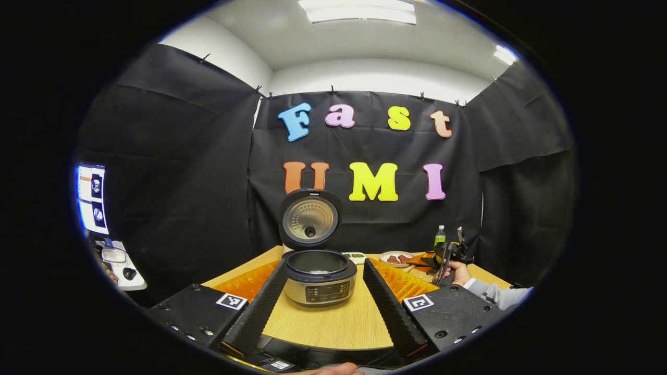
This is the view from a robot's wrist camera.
<question>i need the depth for the point at (290, 237)
[A] 29 cm
[B] 56 cm</question>
<answer>B</answer>
<question>camera to the rice cooker near (318, 278) distance pls
[A] 38 cm
[B] 25 cm</question>
<answer>A</answer>
<question>Out of the point at (427, 126) and the point at (194, 150), which is closer in?
[A] the point at (194, 150)
[B] the point at (427, 126)</question>
<answer>A</answer>
<question>Need to know the nearer one: the point at (299, 251) or the point at (404, 198).
[A] the point at (299, 251)
[B] the point at (404, 198)</question>
<answer>A</answer>
<question>Let me know the depth of the point at (421, 130).
[A] 111 cm
[B] 71 cm
[C] 276 cm
[D] 175 cm</question>
<answer>A</answer>
<question>What's the as-the-crow-flies distance from the point at (194, 150) to the rice cooker near (318, 278)?
[A] 181 cm
[B] 96 cm
[C] 635 cm
[D] 339 cm</question>
<answer>B</answer>
<question>How far away from the viewer does the point at (266, 113) sit?
[A] 74 cm
[B] 288 cm
[C] 117 cm
[D] 183 cm</question>
<answer>C</answer>
